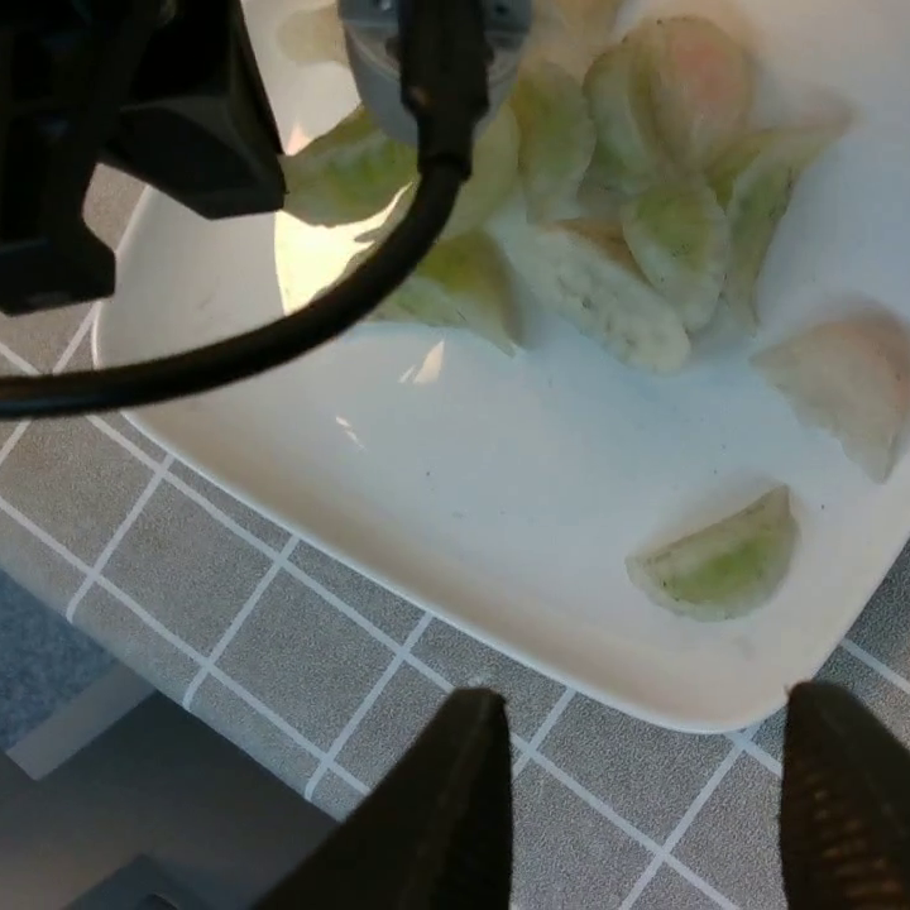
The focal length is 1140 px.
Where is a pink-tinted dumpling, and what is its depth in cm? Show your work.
Location: (839, 379)
Opposite edges: (814, 423), (901, 321)
Apparent size = √((901 - 814)² + (423 - 321)²) = 134 px
Real size ≈ 3.7 cm
Depth = focal length · real size / apparent size = 1140 · 3.7 / 134 = 31.5 cm
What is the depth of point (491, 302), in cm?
32.9
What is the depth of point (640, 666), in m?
0.321
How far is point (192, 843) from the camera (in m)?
0.592
